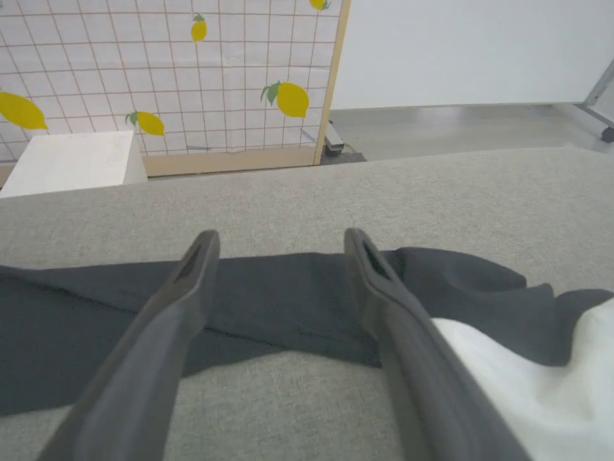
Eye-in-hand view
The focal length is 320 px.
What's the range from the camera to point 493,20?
approx. 89.9 centimeters

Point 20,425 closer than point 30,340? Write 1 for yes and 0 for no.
1

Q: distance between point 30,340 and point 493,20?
approx. 118.6 centimeters

